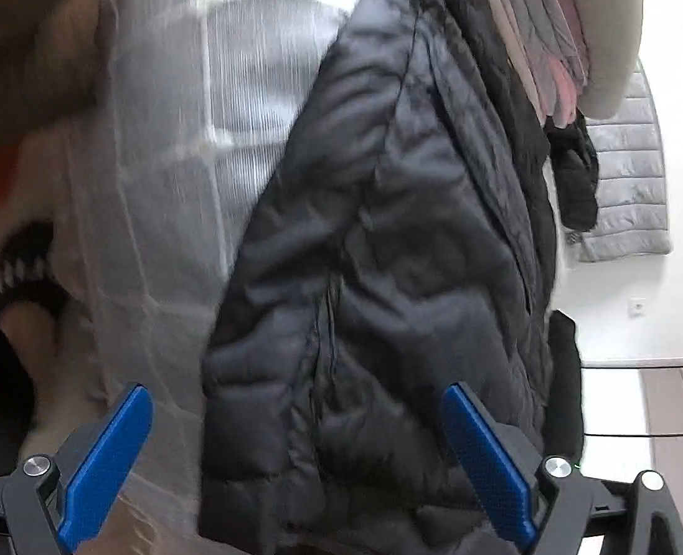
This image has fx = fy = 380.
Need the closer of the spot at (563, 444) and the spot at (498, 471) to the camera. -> The spot at (498, 471).
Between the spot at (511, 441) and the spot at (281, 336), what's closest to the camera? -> The spot at (511, 441).
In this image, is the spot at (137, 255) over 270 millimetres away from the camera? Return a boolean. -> False
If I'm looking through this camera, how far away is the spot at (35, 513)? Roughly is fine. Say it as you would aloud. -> Forty-three millimetres.
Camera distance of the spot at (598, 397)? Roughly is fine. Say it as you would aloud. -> One thousand six hundred sixty-seven millimetres.
